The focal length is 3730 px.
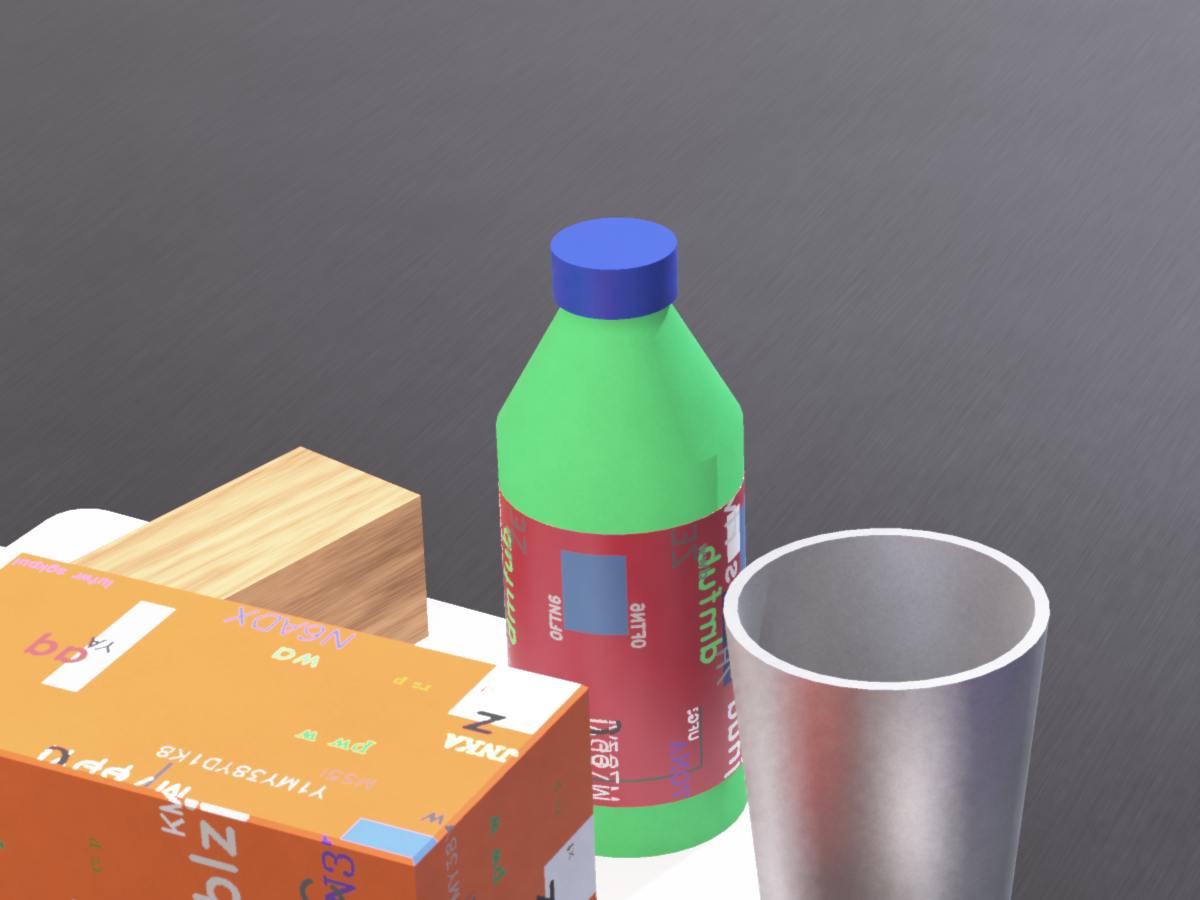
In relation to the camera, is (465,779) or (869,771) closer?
(465,779)

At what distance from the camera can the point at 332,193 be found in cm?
131.1

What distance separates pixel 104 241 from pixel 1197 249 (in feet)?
1.218

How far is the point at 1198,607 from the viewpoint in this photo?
3.390 feet

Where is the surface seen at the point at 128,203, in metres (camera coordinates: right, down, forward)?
(-0.165, -0.087, 1.309)

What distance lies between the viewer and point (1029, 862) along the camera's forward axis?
924mm

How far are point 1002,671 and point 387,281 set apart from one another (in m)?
0.493

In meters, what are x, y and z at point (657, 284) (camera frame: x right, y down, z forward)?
(0.014, -0.039, 0.878)

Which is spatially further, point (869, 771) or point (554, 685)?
point (869, 771)

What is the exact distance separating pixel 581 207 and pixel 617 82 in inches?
4.59

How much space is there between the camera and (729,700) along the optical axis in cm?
92.4

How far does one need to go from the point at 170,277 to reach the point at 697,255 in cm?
17.7

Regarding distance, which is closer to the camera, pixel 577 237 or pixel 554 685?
pixel 554 685

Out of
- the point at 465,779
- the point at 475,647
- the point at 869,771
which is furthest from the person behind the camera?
the point at 475,647

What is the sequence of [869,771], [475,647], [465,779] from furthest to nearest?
[475,647], [869,771], [465,779]

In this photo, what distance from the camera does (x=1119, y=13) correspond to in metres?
1.443

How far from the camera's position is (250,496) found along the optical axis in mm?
1013

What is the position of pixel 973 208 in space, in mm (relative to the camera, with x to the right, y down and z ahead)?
(128, -83, 1281)

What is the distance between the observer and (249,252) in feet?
4.159

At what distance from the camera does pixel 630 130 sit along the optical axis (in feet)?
4.441

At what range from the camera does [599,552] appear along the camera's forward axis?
0.890 metres

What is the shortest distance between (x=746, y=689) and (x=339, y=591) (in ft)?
0.716

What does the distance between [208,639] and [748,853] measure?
0.309 metres
